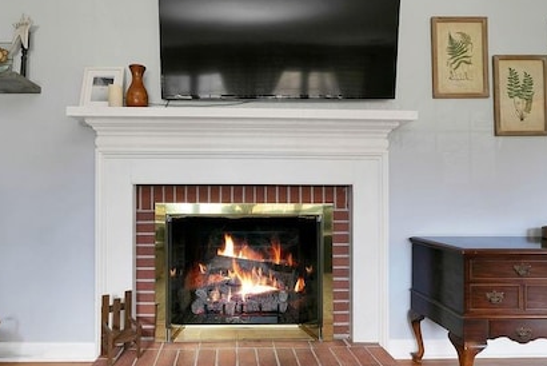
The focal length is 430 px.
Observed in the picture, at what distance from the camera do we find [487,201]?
251 cm

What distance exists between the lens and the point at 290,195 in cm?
243

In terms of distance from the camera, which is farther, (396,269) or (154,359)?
(396,269)

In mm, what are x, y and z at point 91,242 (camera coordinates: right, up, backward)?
(-988, -322, -2289)

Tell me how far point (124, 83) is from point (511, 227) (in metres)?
2.28

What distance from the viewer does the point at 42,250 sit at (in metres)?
2.27

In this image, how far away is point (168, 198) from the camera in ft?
7.77

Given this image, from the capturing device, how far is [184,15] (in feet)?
7.36

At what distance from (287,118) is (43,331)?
1729 mm

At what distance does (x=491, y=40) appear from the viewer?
2.51m

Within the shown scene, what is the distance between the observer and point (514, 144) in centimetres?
252

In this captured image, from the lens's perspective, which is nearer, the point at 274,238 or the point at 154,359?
the point at 154,359

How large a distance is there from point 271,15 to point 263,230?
45.5 inches

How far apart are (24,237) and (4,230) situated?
112 millimetres

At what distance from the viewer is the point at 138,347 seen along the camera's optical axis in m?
2.09

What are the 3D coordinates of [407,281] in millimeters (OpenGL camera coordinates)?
(736, -544, -2475)

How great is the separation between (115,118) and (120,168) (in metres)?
0.28

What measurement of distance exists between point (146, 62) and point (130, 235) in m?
0.94

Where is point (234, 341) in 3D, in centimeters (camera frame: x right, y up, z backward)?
(-22, -86, -235)

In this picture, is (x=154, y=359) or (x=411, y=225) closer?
(x=154, y=359)

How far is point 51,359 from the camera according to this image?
2257mm
